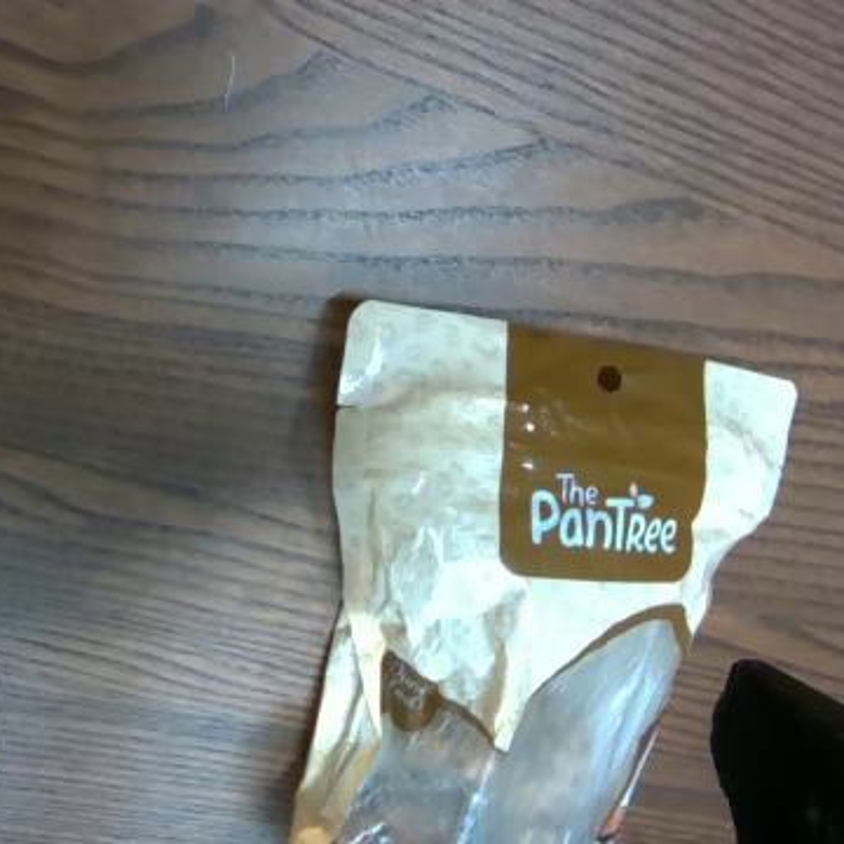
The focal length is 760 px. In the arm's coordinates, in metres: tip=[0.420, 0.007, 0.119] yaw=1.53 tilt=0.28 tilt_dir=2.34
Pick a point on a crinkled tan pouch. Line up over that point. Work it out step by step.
Crinkled tan pouch: at (561, 460)
Going straight down, the gripper lands at: (255, 432)
Offset right in the picture ≈ 0.077 m
Offset up in the picture ≈ -0.002 m
Picture right, in the arm's axes = (cos(yaw), sin(yaw)) = (cos(1.53), sin(1.53)) = (0.041, 0.999)
Picture up, in the arm's axes = (-sin(yaw), cos(yaw)) = (-0.999, 0.041)
Move = offset right × picture right + offset up × picture up = 0.077 × (0.041, 0.999) + (-0.002) × (-0.999, 0.041) = (0.005, 0.077) m
Target = tip + move = (0.420, 0.007) + (0.005, 0.077) = (0.425, 0.084) m
Length of the move = √(0.005² + 0.077²) = 0.077 m
Lined up before the move (within 0.02 m)? 0.077 ≥ 0.02, so no
